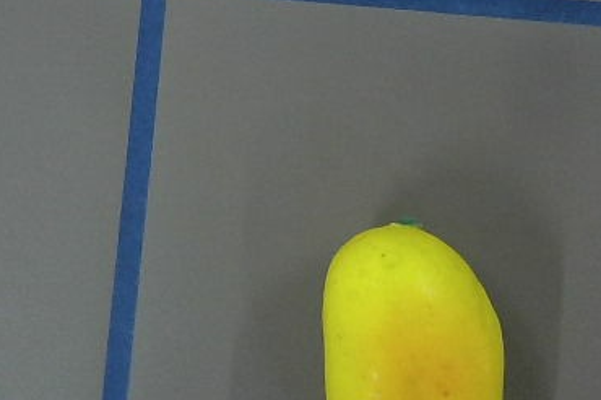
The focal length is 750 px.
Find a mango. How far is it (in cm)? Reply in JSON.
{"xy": [410, 321], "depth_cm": 23.9}
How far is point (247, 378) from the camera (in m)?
0.30
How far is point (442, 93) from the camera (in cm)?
29.3
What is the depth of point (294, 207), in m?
0.29
